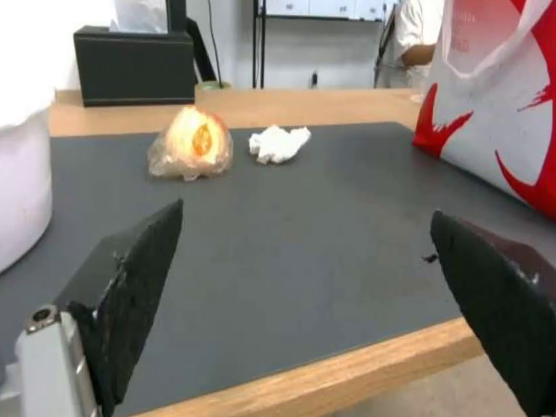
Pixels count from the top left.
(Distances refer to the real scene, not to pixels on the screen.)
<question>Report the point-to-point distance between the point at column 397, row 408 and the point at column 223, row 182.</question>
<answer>95.1 centimeters</answer>
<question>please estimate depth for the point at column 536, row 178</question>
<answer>36.7 centimeters</answer>
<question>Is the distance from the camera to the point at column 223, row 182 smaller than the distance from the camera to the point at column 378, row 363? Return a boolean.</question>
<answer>false</answer>
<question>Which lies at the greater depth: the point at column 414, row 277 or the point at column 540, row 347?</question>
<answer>the point at column 414, row 277</answer>
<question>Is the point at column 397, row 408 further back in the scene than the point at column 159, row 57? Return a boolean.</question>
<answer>true</answer>
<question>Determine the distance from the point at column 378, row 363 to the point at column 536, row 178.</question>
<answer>29.7 centimeters</answer>
